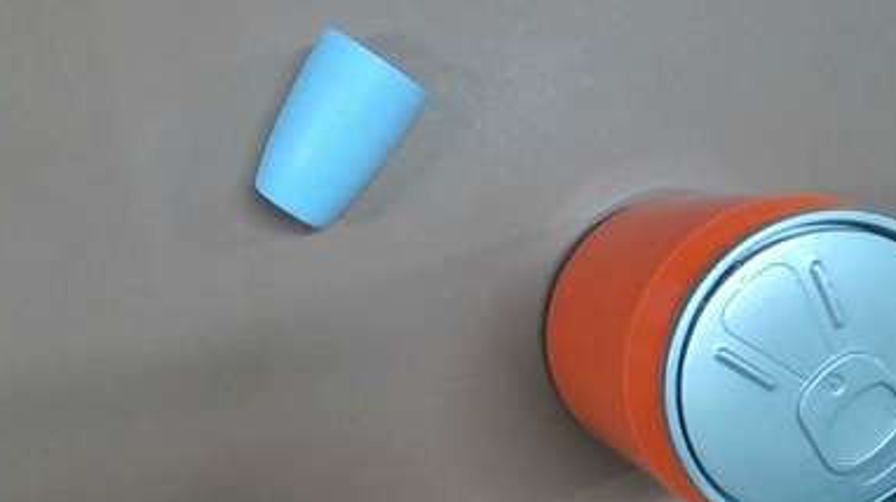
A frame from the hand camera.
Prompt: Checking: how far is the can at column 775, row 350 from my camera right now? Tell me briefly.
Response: Measured from the camera, the can at column 775, row 350 is 0.44 m away.

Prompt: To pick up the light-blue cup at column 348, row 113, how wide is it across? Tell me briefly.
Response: Measured across, the light-blue cup at column 348, row 113 comes to 0.07 m.

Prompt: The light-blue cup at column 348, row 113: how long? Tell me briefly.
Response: The length of the light-blue cup at column 348, row 113 is about 0.11 m.

